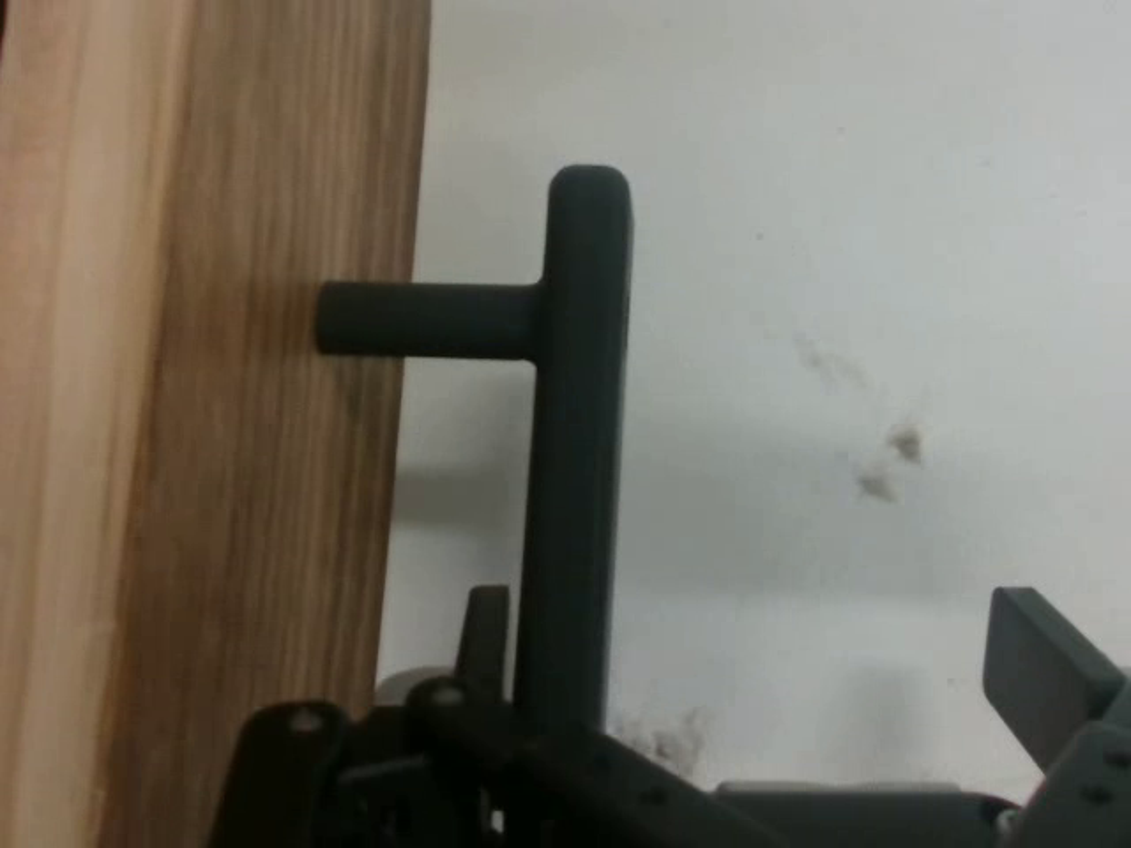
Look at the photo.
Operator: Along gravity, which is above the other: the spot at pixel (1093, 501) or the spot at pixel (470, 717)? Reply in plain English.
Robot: The spot at pixel (470, 717) is higher.
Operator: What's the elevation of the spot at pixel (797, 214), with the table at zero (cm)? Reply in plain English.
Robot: Its height is 0.0 cm.
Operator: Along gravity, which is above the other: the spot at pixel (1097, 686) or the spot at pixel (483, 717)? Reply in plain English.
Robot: It's the spot at pixel (483, 717).
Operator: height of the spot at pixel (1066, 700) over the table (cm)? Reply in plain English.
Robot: It's 9.1 cm up.
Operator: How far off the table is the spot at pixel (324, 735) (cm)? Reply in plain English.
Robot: It's 13.3 cm up.
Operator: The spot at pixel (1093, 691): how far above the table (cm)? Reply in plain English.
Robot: Its height is 9.9 cm.
